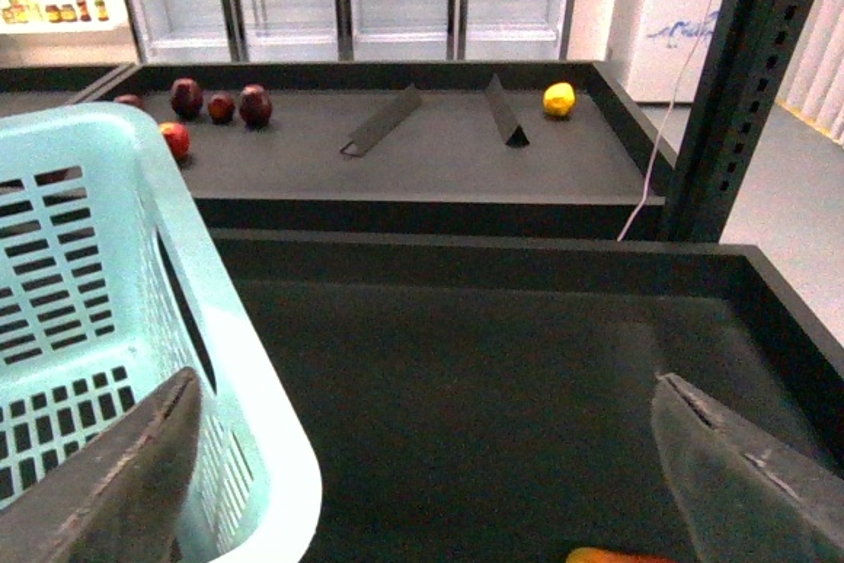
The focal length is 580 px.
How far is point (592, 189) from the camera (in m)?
1.026
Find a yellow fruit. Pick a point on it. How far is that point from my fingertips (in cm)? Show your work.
Where the fingertips would meet: pixel (423, 393), depth ≈ 10.0 cm
Yellow fruit: pixel (558, 98), depth ≈ 131.7 cm
Forward = object depth − fingertip depth = 131.7 − 10.0 = 121.7 cm
Right of the fingertips ≈ 40.1 cm
Down from the fingertips ≈ -39.9 cm
Total distance = √(forward² + right² + down²) = √(121.7² + 40.1² + (-39.9)²) = 134.2 cm
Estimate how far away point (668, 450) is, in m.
0.095
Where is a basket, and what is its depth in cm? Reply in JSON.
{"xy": [58, 313], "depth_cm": 40.5}
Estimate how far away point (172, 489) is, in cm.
8.7
